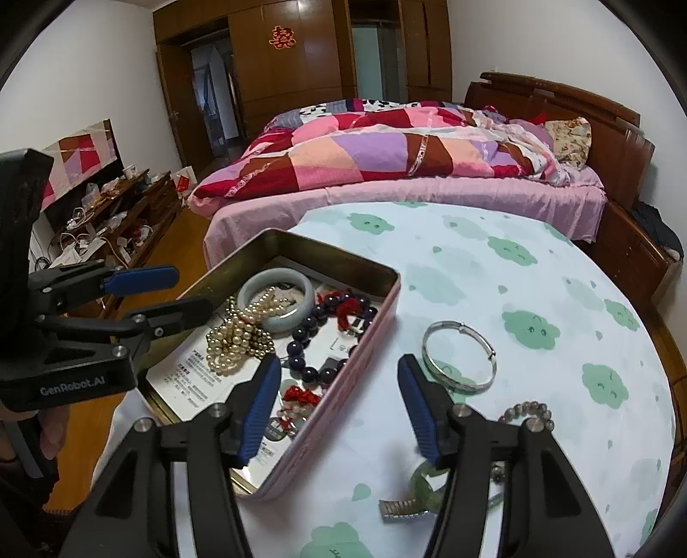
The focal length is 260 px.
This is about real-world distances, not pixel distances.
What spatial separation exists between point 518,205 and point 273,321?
1.02m

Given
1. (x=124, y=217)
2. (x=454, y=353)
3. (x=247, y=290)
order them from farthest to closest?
(x=124, y=217) → (x=247, y=290) → (x=454, y=353)

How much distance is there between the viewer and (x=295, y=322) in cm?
21.9

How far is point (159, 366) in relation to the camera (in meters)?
0.19

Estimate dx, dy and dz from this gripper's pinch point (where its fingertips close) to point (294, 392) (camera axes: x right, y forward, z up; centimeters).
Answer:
(-2.8, 3.6, -3.0)

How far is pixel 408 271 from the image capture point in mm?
271

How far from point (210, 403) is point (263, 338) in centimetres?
7.0

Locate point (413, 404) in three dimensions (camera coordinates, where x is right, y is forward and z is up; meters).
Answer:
(0.030, 0.092, -0.043)

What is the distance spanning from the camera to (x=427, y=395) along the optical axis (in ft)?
0.28

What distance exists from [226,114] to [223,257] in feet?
14.17

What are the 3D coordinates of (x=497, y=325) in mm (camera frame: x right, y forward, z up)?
(150, 209, -30)

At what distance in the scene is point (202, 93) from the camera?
2789 mm

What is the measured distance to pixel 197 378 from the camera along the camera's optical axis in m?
0.19

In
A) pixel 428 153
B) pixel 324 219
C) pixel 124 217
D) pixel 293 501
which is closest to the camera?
pixel 293 501

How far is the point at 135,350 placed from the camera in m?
0.09

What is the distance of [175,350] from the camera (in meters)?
0.20

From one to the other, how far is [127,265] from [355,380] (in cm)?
173.7

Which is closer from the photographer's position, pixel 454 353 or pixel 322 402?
pixel 322 402

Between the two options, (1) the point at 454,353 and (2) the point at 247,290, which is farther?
(2) the point at 247,290

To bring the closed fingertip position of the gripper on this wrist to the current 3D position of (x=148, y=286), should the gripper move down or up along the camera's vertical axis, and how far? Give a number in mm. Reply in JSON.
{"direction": "up", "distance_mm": 42}

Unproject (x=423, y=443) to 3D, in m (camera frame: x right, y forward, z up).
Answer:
(0.030, 0.076, -0.051)

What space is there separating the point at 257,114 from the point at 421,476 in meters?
3.41

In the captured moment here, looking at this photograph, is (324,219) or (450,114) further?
(450,114)

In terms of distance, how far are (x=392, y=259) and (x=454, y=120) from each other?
1.22m

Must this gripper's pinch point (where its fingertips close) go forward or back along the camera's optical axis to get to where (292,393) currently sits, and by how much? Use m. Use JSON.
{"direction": "forward", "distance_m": 0.035}

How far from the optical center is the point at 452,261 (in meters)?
0.27

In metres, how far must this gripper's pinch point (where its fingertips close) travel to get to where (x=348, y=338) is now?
0.09
